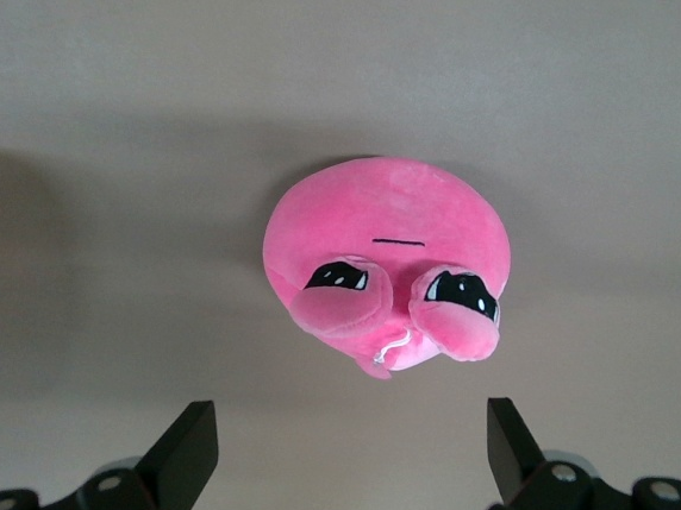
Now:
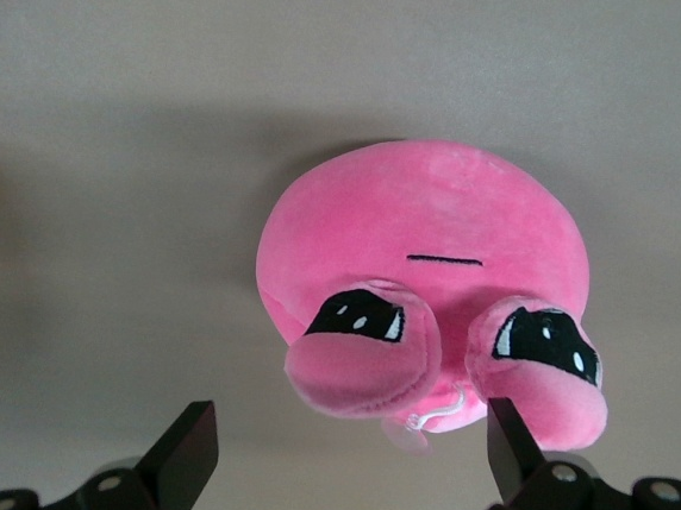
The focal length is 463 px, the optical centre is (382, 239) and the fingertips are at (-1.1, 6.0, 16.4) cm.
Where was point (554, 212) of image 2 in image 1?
[481, 209]
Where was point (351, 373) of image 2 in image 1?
[333, 308]
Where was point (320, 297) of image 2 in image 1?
[312, 268]
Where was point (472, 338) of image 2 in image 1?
[413, 290]
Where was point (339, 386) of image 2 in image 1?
[325, 316]
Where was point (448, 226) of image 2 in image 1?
[401, 219]
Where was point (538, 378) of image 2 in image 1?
[452, 312]
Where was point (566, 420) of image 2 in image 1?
[468, 337]
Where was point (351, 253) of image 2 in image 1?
[334, 238]
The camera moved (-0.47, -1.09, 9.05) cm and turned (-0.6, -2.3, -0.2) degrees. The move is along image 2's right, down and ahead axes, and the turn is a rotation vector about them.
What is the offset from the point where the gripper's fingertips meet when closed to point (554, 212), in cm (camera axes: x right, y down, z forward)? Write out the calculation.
In image 1: (481, 209)
Lens distortion: small
With the camera's turn undone = (481, 209) rotated by (0.6, 2.3, 0.2) degrees = (501, 204)
Parallax in x = 501 - 554 = -53 px
Pixels from centre = 501 - 382 = 119 px
Depth = (focal length * move right - pixels from centre * move ahead) / parallax = (463 * (-0.47) - 119 * 9.05) / (-53) = (-217.61 - 1076.95) / (-53) = -1294.56 / (-53) = 24.4 cm
Right of the camera = (x - centre x) * depth / focal length = (554 - 382) * 24.4 / 463 = 9.1 cm
Down from the camera = (y - centre y) * depth / focal length = (212 - 239) * 24.4 / 463 = -1.4 cm
From the fingertips = (right, down, depth) - fingertips = (9.1, -1.4, 24.4) - (-1.1, 6.0, 16.4) = (10.2, -7.4, 8.0) cm
Between the fingers? no
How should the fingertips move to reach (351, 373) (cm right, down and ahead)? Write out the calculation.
In image 1: (333, 308)
Lens distortion: small
With the camera's turn undone = (333, 308) rotated by (0.6, 2.3, 0.2) degrees = (352, 303)
Parallax in y = 303 - 373 = -70 px
Pixels from centre = 303 - 239 = 64 px
Depth = (focal length * move down - pixels from centre * move ahead) / parallax = (463 * (-1.09) - 64 * 9.05) / (-70) = (-504.67 - 579.2) / (-70) = -1083.87 / (-70) = 15.5 cm
Right of the camera = (x - centre x) * depth / focal length = (351 - 382) * 15.5 / 463 = -1.0 cm
Down from the camera = (y - centre y) * depth / focal length = (373 - 239) * 15.5 / 463 = 4.5 cm
From the fingertips = (right, down, depth) - fingertips = (-1.0, 4.5, 15.5) - (-1.1, 6.0, 16.4) = (0.1, -1.5, -0.9) cm
Between the fingers? maybe
